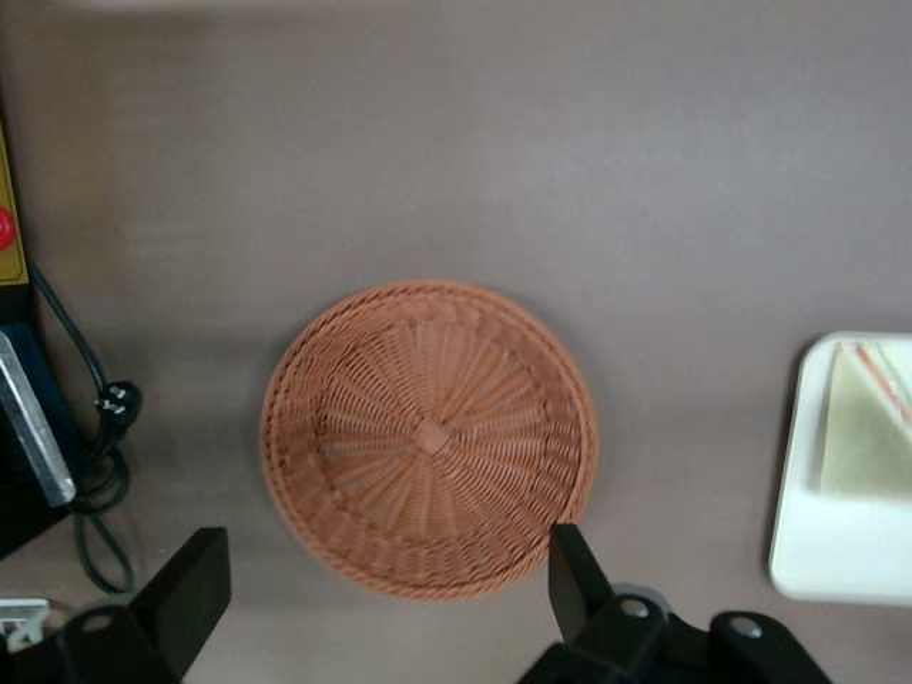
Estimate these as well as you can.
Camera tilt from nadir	10 degrees
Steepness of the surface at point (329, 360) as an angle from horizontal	48 degrees
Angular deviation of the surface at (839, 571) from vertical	89 degrees
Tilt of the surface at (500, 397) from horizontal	1 degree
